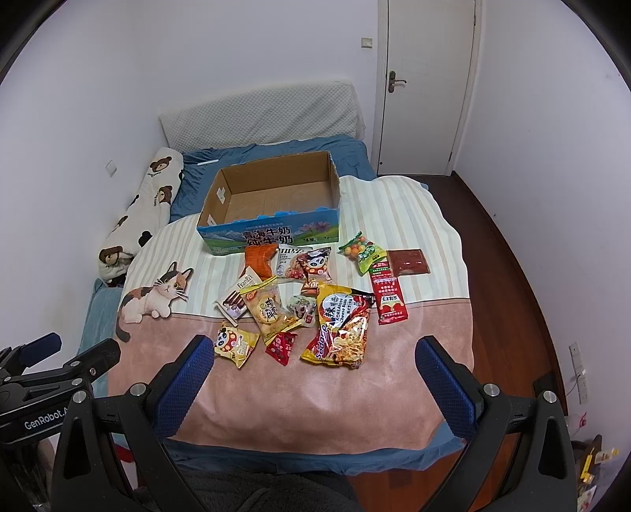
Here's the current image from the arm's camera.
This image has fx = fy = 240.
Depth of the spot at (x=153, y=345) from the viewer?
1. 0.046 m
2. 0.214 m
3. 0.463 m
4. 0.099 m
3
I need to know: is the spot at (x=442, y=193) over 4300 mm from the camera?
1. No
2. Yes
1
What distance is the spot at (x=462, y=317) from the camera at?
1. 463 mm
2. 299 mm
1
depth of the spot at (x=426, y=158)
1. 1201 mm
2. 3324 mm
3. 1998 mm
3
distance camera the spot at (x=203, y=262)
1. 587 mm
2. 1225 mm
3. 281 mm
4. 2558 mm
1
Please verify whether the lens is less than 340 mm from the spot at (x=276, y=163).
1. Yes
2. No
2
